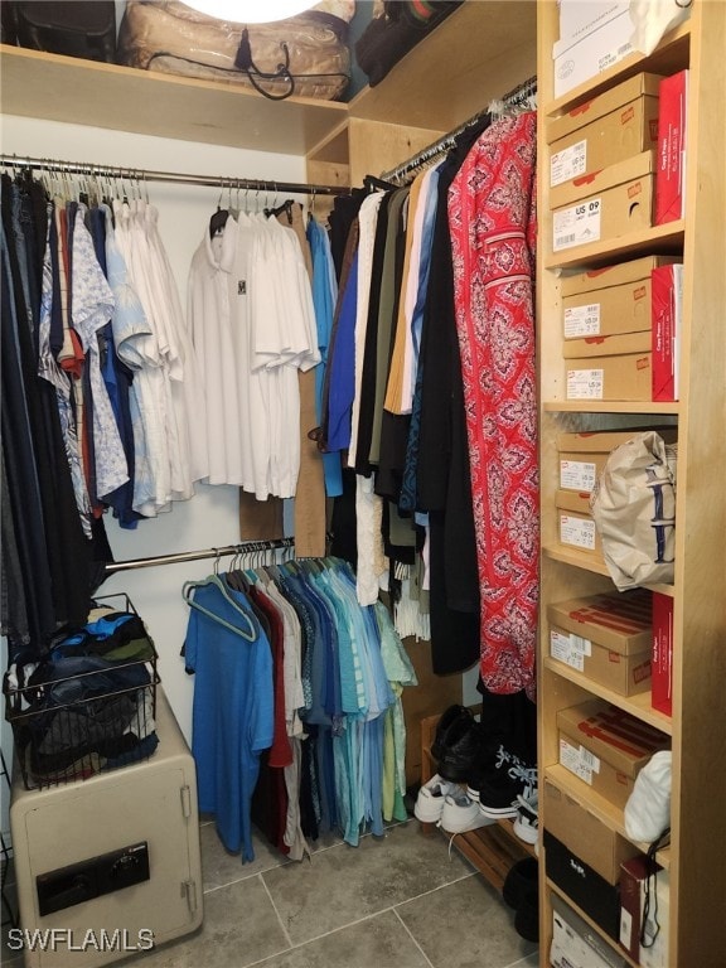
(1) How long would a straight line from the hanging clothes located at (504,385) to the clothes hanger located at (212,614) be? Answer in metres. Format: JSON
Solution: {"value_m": 1.13}
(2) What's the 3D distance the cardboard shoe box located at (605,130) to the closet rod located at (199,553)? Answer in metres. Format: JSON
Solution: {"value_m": 1.67}
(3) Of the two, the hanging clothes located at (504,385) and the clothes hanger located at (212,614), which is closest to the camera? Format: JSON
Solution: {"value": "hanging clothes"}
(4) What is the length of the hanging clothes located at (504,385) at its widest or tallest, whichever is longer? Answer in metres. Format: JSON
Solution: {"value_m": 1.17}
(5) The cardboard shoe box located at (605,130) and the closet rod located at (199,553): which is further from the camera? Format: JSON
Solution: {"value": "closet rod"}
